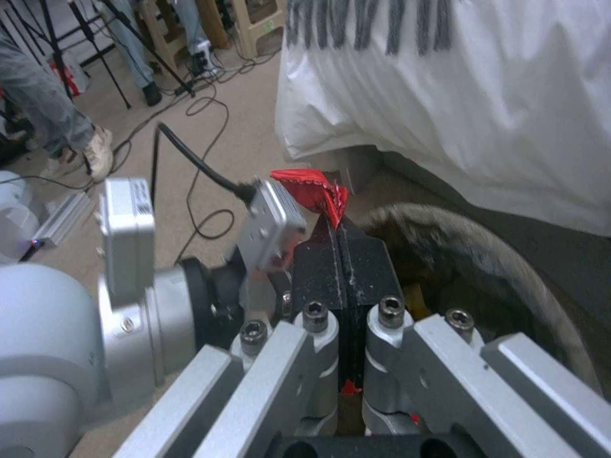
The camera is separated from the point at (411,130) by 0.582 m.
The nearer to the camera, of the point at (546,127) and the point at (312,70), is the point at (546,127).
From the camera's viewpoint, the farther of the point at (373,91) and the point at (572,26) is the point at (373,91).
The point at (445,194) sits 0.838 m from the camera.
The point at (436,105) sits 0.501 m from the camera.
